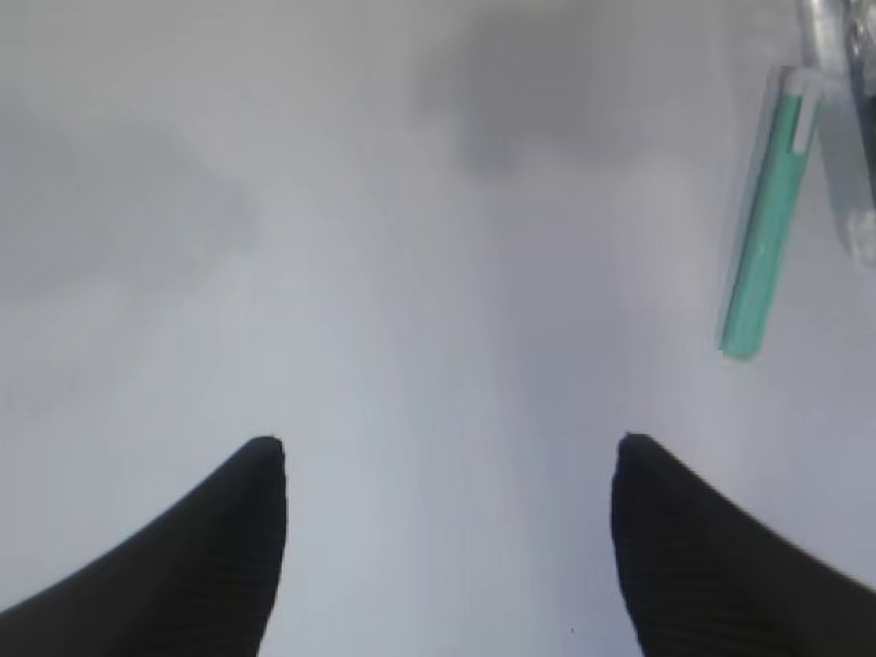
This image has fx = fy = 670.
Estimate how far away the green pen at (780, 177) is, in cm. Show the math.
Physical size ≈ 12.4 cm
Endpoints: (736, 357), (808, 69)
Size in pixels = √((808 − 736)² + (357 − 69)²) = 297 px
Distance from the camera = focal length × physical size / size in pixels = 670 × 12.4 / 297 = 28.0 cm
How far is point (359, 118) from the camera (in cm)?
27.9
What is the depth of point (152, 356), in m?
0.281
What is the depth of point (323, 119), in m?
0.278
